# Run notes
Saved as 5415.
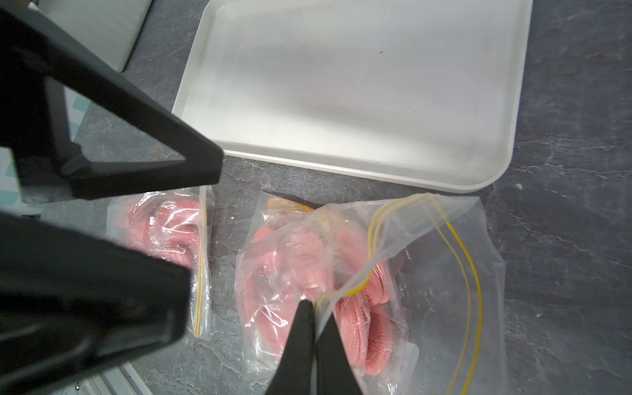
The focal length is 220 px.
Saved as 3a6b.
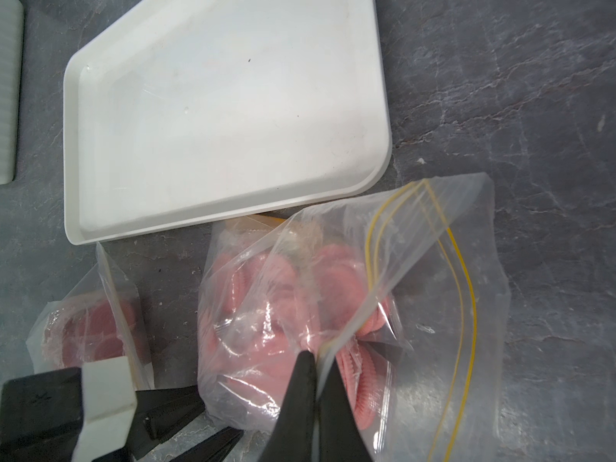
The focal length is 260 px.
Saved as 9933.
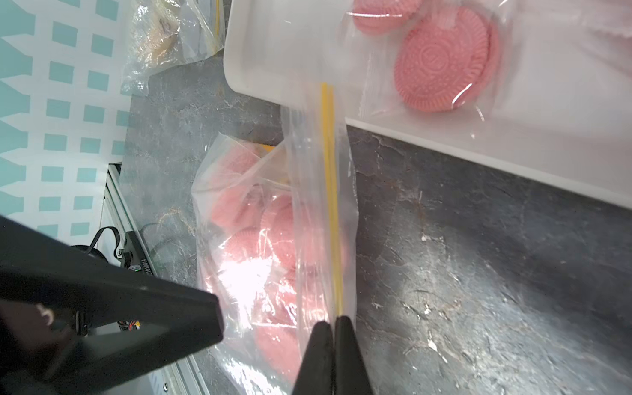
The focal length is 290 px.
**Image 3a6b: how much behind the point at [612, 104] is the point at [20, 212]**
about 31.8 centimetres

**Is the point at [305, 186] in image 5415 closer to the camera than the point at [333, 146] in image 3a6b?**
no

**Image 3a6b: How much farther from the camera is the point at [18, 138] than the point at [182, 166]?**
about 20.0 centimetres

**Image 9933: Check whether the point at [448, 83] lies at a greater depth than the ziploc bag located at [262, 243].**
no

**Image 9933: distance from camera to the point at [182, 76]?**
about 35.8 centimetres

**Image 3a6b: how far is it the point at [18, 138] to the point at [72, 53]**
about 20.3 centimetres

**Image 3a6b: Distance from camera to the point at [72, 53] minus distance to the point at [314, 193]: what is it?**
about 18.8 centimetres

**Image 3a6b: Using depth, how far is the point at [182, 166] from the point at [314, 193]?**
about 15.1 centimetres

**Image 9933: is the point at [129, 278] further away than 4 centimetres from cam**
yes

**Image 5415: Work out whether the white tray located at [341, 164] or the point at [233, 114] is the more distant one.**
the point at [233, 114]

